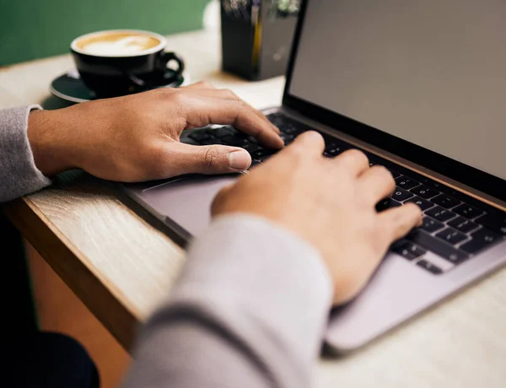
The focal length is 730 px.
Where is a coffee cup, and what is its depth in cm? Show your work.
Position in the image: (124, 61)
Edge pixels: (73, 58), (184, 65)
Size in the image = sqrt((184 - 73)^2 + (65 - 58)^2) = 111 px
Actual size ≈ 10.9 cm
Depth = focal length * actual size / size in the image = 730 * 10.9 / 111 = 71.7 cm
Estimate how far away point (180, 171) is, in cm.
58.1
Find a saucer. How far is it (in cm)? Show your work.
Position in the image: (84, 94)
Edge pixels: (49, 88), (189, 82)
Size in the image = sqrt((189 - 49)^2 + (88 - 82)^2) = 140 px
Actual size ≈ 14.1 cm
Depth = focal length * actual size / size in the image = 730 * 14.1 / 140 = 73.5 cm
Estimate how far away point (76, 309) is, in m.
0.86
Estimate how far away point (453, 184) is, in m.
0.59
